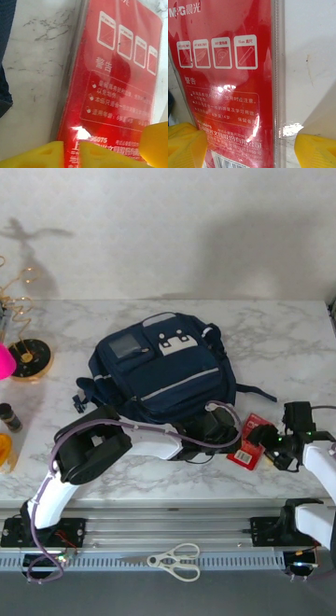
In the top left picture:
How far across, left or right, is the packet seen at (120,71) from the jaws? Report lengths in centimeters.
2.9 cm to the right
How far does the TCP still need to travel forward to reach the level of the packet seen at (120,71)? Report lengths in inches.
1.6 in
